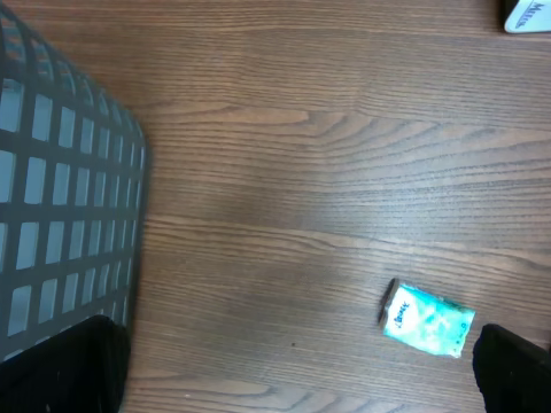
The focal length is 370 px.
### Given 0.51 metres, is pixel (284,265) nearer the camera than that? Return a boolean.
True

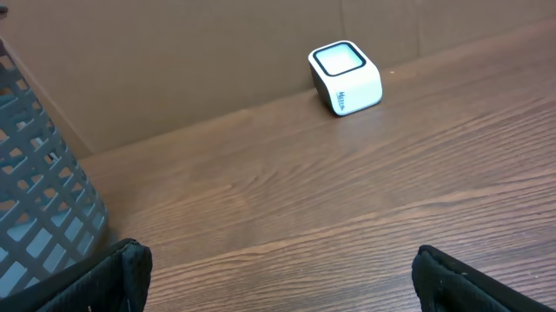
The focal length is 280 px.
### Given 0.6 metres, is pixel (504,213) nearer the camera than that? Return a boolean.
True

